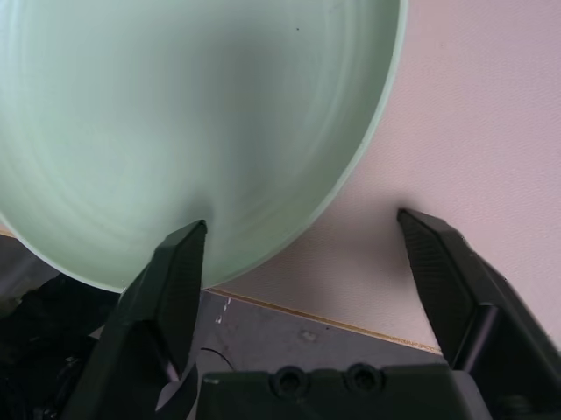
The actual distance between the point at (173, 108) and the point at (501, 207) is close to 15 centimetres.
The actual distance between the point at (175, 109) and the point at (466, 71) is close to 13 centimetres.
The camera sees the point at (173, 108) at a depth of 17 centimetres.
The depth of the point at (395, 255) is 15 centimetres.
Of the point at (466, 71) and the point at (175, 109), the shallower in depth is the point at (466, 71).
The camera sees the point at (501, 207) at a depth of 13 centimetres.
